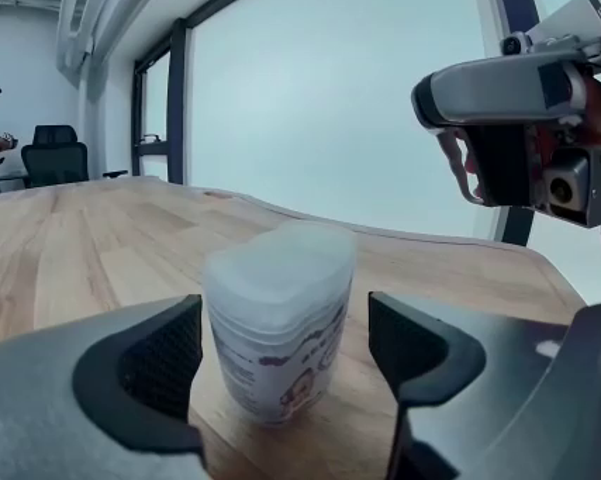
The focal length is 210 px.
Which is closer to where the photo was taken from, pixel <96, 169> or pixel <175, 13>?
pixel <175, 13>
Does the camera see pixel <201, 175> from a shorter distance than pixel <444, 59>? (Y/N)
N
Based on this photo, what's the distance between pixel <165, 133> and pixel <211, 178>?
70.5 centimeters
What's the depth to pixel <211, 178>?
112.7 centimeters
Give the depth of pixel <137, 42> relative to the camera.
91.4 centimeters
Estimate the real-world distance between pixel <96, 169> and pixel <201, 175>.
181.6 centimeters
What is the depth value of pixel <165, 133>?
129.8 centimeters
